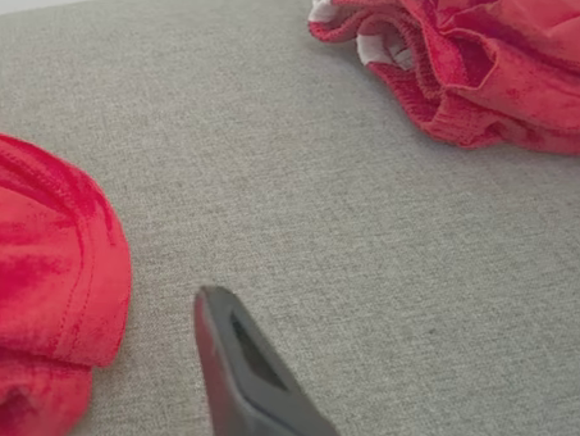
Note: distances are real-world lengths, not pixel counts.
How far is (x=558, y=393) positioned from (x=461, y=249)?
0.058 metres

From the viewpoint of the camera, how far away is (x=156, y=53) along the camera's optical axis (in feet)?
1.137

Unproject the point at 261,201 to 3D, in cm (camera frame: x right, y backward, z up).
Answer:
(-1.1, -24.9, 0.6)

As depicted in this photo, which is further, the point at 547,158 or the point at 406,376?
the point at 547,158

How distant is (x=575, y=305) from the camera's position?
229 mm

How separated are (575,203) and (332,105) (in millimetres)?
103

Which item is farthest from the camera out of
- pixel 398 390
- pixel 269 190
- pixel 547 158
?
pixel 547 158

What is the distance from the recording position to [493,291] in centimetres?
22.9

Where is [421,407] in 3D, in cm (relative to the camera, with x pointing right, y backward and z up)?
(3.7, -19.2, -5.4)

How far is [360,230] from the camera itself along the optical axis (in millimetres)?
243

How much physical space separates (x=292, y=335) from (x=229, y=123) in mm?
120

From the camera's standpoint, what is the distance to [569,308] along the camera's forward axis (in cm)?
22.7

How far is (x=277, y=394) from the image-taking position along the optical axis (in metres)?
0.087

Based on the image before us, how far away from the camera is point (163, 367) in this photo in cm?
18.7

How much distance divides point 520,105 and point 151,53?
0.182m

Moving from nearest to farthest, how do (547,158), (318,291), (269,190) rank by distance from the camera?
(318,291)
(269,190)
(547,158)

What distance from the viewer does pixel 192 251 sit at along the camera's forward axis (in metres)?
0.224

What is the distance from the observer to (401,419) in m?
0.188

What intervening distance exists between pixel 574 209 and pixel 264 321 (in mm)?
126

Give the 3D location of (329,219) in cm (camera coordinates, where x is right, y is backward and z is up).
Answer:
(1.4, -24.5, -0.1)

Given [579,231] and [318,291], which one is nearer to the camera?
[318,291]

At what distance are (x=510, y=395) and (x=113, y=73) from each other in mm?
233

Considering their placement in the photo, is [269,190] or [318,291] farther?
[269,190]
